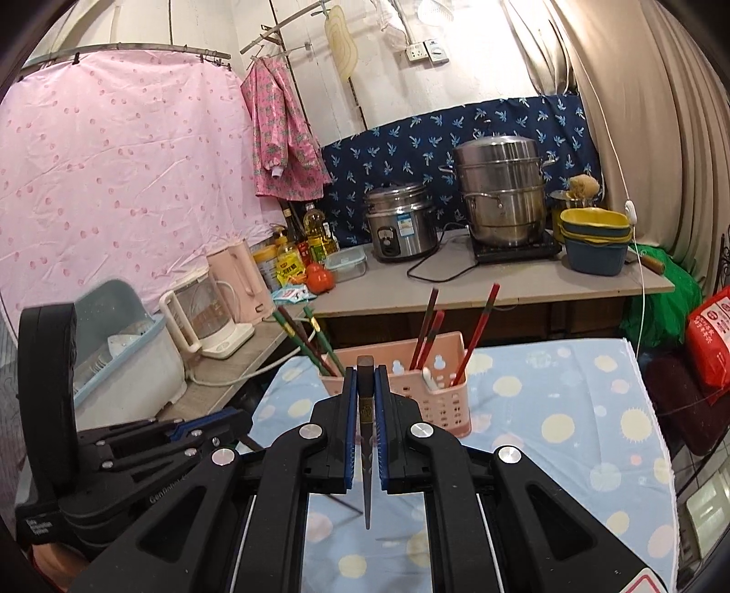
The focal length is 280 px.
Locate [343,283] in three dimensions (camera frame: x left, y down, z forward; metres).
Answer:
(0.079, -0.081, 0.972)

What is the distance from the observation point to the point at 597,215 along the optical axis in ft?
2.024

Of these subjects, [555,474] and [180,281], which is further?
[180,281]

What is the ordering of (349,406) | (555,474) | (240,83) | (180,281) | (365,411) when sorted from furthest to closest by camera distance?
(240,83)
(180,281)
(555,474)
(365,411)
(349,406)

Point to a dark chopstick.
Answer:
(365, 438)

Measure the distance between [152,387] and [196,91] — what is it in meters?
1.133

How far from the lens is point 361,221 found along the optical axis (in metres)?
1.309

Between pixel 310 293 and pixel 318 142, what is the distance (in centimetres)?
72.3

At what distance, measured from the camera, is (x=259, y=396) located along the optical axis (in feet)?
2.467

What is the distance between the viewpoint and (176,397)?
523 mm

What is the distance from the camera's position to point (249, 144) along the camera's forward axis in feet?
3.404

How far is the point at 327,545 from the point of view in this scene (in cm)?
25.9

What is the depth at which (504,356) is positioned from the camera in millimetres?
485

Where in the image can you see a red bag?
(710, 338)

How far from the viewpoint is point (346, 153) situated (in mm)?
1122

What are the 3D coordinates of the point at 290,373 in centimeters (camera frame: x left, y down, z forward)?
(17.8, 15.6, 63.1)

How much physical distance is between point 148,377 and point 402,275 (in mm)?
769

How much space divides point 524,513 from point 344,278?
951 mm

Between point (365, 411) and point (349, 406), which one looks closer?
point (349, 406)
